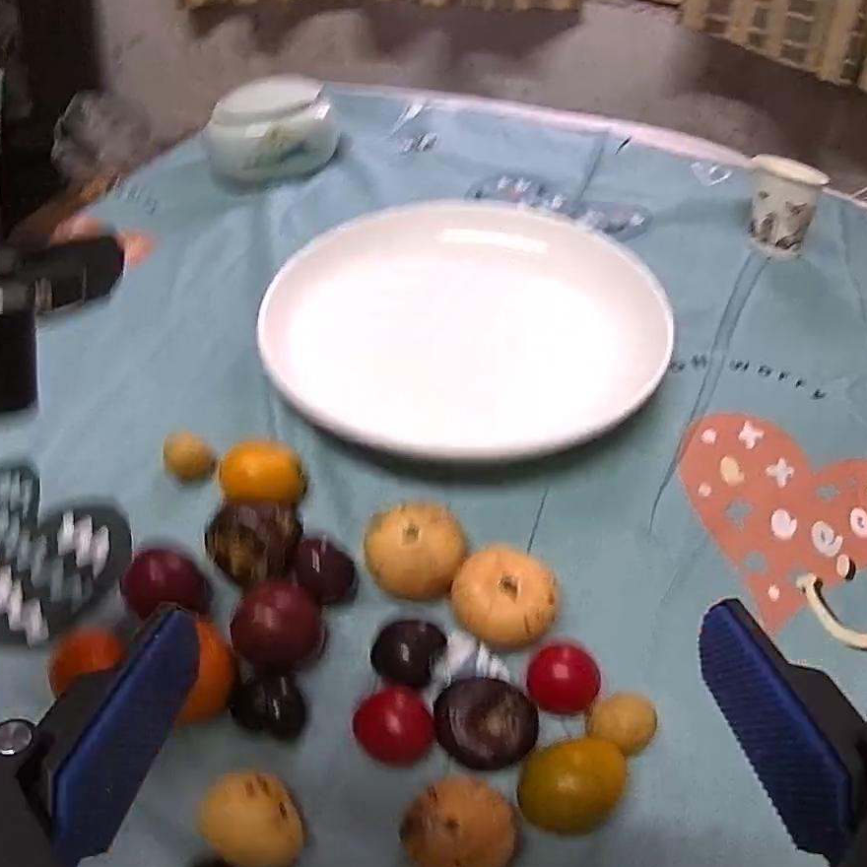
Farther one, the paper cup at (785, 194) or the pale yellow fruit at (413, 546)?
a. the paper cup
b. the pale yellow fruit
a.
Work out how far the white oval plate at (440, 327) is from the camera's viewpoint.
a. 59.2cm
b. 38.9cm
b.
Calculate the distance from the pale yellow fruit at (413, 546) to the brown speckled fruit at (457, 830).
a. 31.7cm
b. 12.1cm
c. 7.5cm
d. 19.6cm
b.
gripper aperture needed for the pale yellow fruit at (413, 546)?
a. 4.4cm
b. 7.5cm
a.
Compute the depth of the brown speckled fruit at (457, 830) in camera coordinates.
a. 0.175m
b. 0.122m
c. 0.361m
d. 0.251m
a.
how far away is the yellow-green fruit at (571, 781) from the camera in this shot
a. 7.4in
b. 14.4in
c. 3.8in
a.
